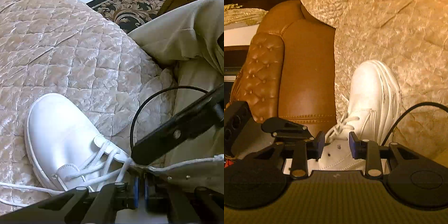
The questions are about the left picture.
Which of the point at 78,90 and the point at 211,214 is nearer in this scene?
the point at 211,214

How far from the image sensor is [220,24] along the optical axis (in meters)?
0.228

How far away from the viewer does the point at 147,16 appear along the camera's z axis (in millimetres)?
947

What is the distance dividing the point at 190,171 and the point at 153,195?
2.9 centimetres

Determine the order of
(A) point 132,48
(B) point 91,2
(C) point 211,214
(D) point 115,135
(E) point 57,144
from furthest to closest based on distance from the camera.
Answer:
(B) point 91,2
(A) point 132,48
(D) point 115,135
(E) point 57,144
(C) point 211,214

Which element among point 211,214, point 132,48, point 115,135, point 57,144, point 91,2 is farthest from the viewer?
point 91,2

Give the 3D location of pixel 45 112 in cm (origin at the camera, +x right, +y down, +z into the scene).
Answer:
(-8.7, -0.2, 21.8)

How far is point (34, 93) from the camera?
29.1cm

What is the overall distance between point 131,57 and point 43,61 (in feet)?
0.567

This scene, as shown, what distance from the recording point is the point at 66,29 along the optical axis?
0.343 metres

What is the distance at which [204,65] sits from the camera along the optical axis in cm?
27.5

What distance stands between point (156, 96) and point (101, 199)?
0.882ft

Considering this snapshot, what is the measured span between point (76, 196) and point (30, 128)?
166 mm

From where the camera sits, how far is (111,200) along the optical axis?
81mm

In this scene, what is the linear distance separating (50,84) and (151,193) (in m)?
0.262

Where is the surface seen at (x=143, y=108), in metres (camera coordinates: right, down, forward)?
(0.055, -0.007, 0.310)

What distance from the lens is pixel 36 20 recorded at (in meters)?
0.345

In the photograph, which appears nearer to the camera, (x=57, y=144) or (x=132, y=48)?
(x=57, y=144)

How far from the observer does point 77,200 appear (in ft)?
0.259

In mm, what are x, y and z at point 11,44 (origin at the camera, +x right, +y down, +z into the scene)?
(-222, -150, 317)

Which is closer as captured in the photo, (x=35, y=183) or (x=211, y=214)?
(x=211, y=214)

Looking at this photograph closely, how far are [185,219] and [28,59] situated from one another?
13.86 inches

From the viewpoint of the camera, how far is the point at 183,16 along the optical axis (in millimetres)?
288
